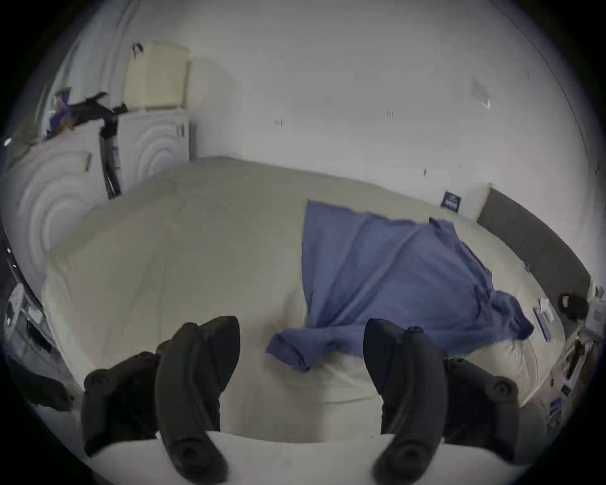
Would you say the surface at column 199, row 241 lies more than 5 inches from where the camera is? Format: JSON
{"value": true}

distance camera the surface at column 273, row 86
I need it in inches. Round it. Format: JSON
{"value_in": 31}

Please estimate how far the surface at column 224, row 155 lies from the surface at column 356, row 155. I need it in inches. Round it. Format: JSON
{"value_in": 35}

How much farther away does the surface at column 356, row 155 sit than the surface at column 262, row 358 (inches)? Round it. Format: JSON
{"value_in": 31}

Let me know the depth of the surface at column 329, row 90. I need it in inches. Round it. Format: JSON
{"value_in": 31}

Roughly how much farther back than the surface at column 217, row 309 is the surface at column 224, row 155 (inches)? Round it. Format: JSON
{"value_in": 33}

I'd like to know the distance between the surface at column 199, row 241 and the surface at column 329, row 90. I need it in inches. Round it. Format: JSON
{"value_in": 41}

